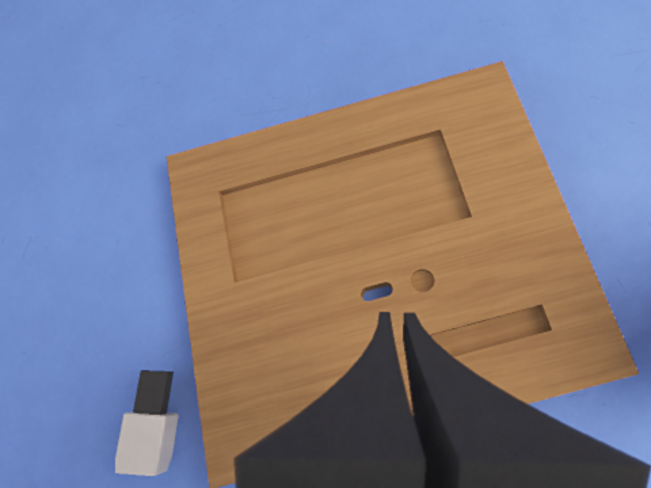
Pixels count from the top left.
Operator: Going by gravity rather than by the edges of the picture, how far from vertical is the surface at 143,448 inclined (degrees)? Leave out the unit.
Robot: 90
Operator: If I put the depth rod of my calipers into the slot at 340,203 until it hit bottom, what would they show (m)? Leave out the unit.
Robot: 0.005
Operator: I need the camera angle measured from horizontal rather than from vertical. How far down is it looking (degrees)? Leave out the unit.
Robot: 70
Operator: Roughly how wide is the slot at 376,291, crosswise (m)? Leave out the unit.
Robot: 0.006
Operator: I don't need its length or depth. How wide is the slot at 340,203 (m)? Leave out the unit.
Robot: 0.047
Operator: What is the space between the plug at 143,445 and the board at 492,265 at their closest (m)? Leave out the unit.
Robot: 0.011
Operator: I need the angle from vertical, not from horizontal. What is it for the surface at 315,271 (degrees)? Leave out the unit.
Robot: 90
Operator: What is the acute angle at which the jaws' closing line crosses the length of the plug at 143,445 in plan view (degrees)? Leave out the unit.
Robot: 88
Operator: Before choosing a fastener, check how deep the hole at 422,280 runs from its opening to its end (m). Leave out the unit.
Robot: 0.003
